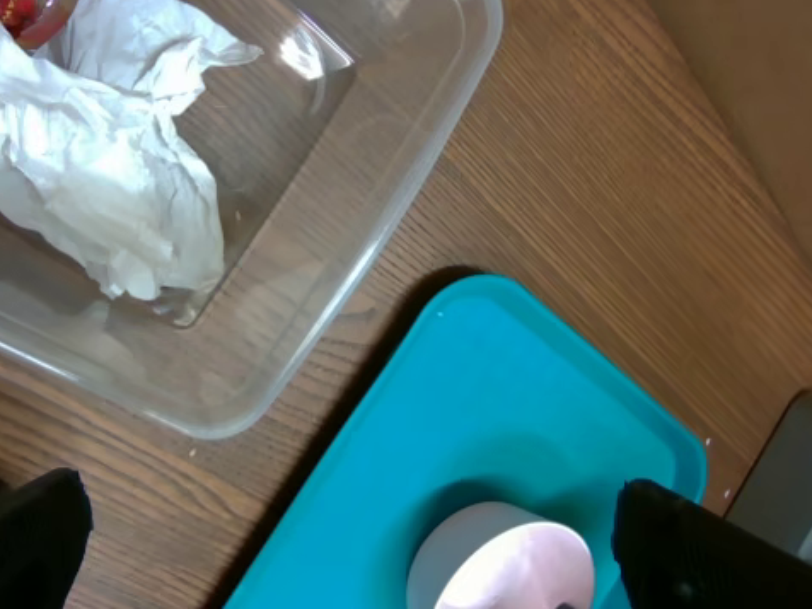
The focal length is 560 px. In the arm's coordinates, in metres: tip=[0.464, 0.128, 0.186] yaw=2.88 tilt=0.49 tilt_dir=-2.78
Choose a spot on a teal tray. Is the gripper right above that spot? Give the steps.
Teal tray: at (500, 415)
Going straight down, the gripper lands at: (194, 308)
Gap right in the picture ≈ 0.184 m
Gap up in the picture ≈ -0.079 m
Picture right, in the arm's axes = (cos(yaw), sin(yaw)) = (cos(2.88), sin(2.88)) = (-0.966, 0.259)
Picture up, in the arm's axes = (-sin(yaw), cos(yaw)) = (-0.259, -0.966)
Move = gap right × picture right + gap up × picture up = 0.184 × (-0.966, 0.259) + (-0.079) × (-0.259, -0.966) = (-0.157, 0.124) m
Target = tip + move = (0.464, 0.128) + (-0.157, 0.124) = (0.307, 0.252) m
Length of the move = √((-0.157)² + 0.124²) = 0.200 m
Lined up (within 0.02 m)? 0.200 ≥ 0.02, so no
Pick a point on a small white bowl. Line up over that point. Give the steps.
Small white bowl: at (500, 558)
Going straight down, the gripper lands at: (194, 308)
Gap right in the picture ≈ 0.156 m
Gap up in the picture ≈ -0.145 m
Picture right, in the arm's axes = (cos(yaw), sin(yaw)) = (cos(2.88), sin(2.88)) = (-0.966, 0.259)
Picture up, in the arm's axes = (-sin(yaw), cos(yaw)) = (-0.259, -0.966)
Move = gap right × picture right + gap up × picture up = 0.156 × (-0.966, 0.259) + (-0.145) × (-0.259, -0.966) = (-0.113, 0.180) m
Target = tip + move = (0.464, 0.128) + (-0.113, 0.180) = (0.351, 0.308) m
Length of the move = √((-0.113)² + 0.180²) = 0.213 m
Lined up before the move (within 0.02 m)? 0.213 ≥ 0.02, so no
